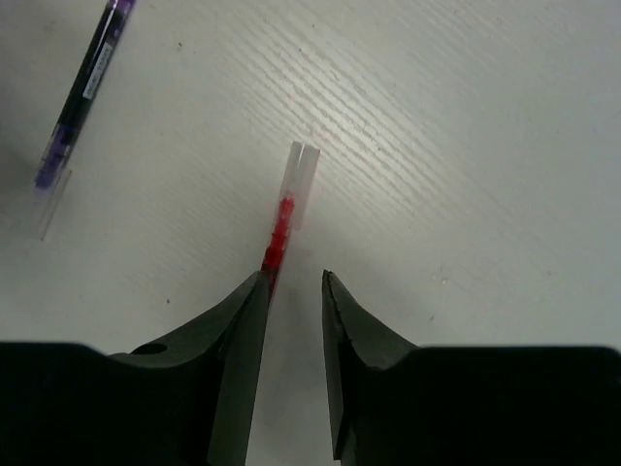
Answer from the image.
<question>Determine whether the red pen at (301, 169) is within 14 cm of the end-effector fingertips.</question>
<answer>yes</answer>
